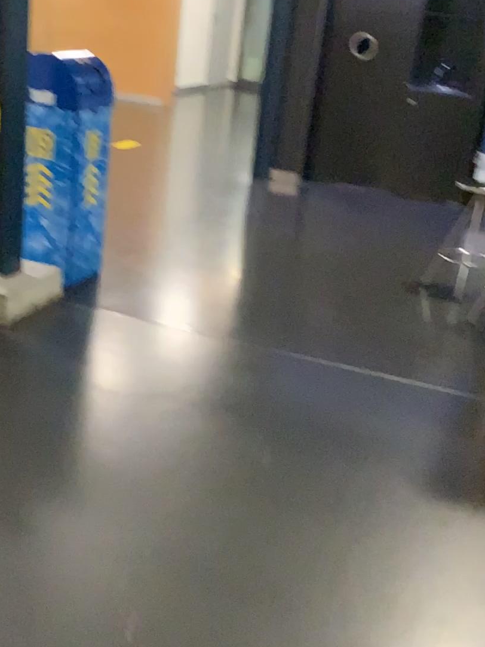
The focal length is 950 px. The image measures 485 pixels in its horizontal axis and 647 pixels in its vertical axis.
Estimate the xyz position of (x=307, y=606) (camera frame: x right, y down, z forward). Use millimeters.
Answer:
(168, 724, 2428)

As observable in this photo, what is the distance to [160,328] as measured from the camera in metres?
4.22

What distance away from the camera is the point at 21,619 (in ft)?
7.31

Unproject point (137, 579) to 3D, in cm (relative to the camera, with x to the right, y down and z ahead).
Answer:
(-27, 66, 244)

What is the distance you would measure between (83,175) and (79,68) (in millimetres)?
494

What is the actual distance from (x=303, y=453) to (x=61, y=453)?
32.2 inches

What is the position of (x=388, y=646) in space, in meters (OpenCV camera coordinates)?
(0.36, 0.79, 2.31)

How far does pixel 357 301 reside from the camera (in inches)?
193

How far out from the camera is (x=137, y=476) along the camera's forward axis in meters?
2.95

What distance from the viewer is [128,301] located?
4.51 meters

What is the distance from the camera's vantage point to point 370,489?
307 centimetres

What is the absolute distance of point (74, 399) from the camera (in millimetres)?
3428

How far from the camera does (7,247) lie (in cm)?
412

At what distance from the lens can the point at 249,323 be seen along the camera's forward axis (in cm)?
440
